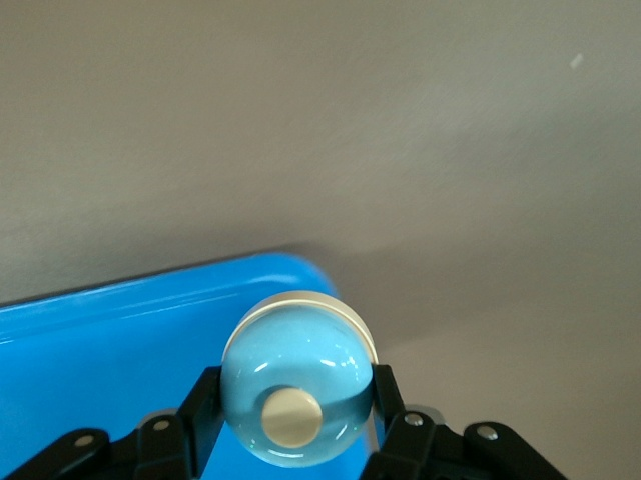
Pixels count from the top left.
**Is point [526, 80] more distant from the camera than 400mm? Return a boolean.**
false

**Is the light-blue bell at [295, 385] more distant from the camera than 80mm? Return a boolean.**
true

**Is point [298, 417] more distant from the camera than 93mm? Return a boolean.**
true

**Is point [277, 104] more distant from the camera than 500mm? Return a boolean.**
false

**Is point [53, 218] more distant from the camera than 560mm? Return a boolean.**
false

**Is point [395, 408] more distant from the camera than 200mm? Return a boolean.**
false

